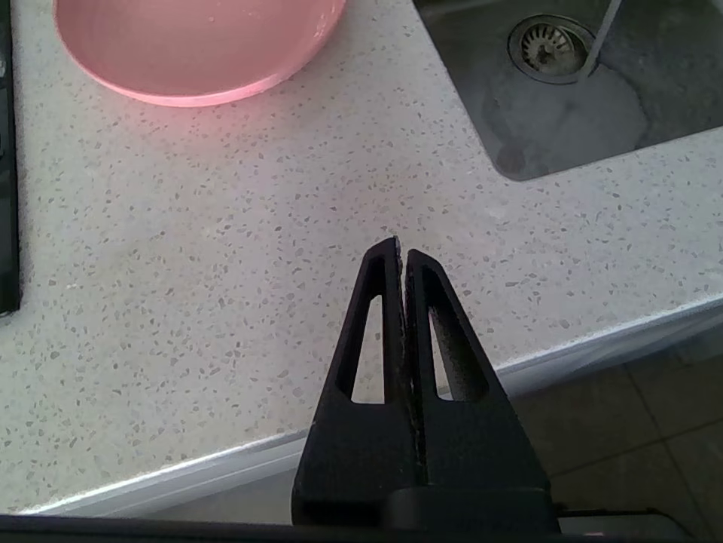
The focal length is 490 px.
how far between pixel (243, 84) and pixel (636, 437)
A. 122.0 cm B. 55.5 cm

A

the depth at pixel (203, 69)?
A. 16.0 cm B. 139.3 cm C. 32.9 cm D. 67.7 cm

C

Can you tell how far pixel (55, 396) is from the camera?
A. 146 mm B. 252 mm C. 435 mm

B

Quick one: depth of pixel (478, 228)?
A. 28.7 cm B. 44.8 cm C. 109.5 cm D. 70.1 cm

A

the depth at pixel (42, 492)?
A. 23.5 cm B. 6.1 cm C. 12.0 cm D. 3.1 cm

A

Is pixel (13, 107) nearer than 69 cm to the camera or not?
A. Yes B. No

A

